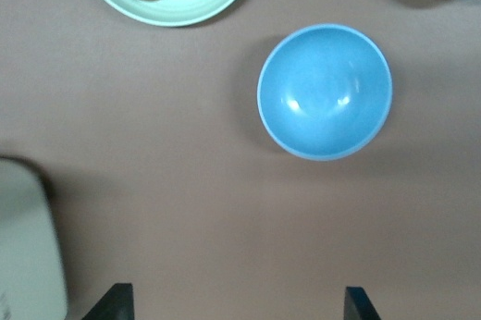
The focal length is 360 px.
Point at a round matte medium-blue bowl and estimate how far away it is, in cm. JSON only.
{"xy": [326, 82], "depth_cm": 39.9}
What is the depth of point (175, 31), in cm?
39.4
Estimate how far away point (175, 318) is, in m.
0.510
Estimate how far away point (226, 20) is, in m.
0.391
